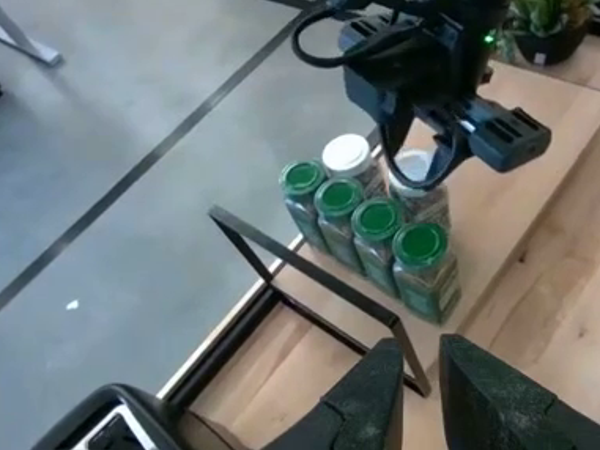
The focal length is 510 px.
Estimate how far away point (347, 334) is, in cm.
49.9
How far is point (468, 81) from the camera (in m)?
0.344
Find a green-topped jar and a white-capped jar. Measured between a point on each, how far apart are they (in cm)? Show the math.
Green-topped jar: pixel (424, 269), depth ≈ 39.6 cm
White-capped jar: pixel (348, 159), depth ≈ 46.6 cm
Offset across the image ≈ 11.8 cm
Depth offset = 46.6 − 39.6 = 7.0 cm
Total distance = √(offset across the image² + depth offset²) = √(11.8² + 7.0²) = 13.7 cm
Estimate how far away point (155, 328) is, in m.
1.563
